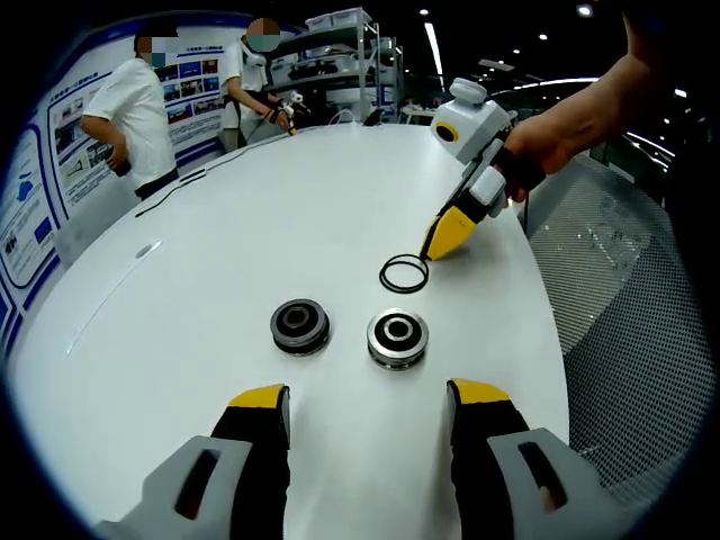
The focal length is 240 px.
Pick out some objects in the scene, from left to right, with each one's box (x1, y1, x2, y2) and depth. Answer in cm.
dark metal bearing: [270, 299, 330, 356], 15.8 cm
silver metal bearing: [367, 308, 429, 370], 14.9 cm

